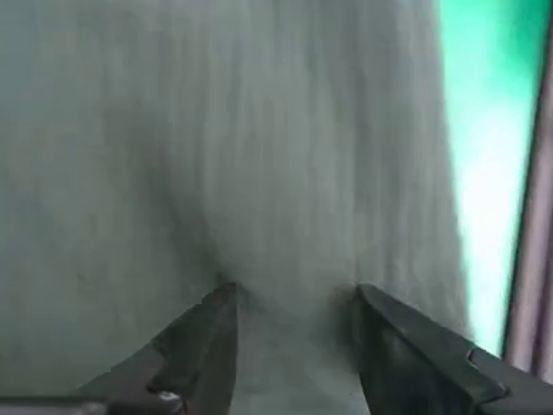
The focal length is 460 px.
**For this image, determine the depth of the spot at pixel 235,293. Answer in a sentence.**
Looking through the camera, the spot at pixel 235,293 is about 3.8in away.

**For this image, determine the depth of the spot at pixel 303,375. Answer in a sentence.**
Looking through the camera, the spot at pixel 303,375 is about 4.4in away.

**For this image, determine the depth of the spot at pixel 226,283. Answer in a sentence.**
Looking through the camera, the spot at pixel 226,283 is about 4.0in away.

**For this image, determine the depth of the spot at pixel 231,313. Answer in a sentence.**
Looking through the camera, the spot at pixel 231,313 is about 3.5in away.

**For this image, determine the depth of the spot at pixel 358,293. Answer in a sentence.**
Looking through the camera, the spot at pixel 358,293 is about 3.8in away.

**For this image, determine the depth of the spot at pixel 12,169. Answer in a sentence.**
Looking through the camera, the spot at pixel 12,169 is about 3.9in away.

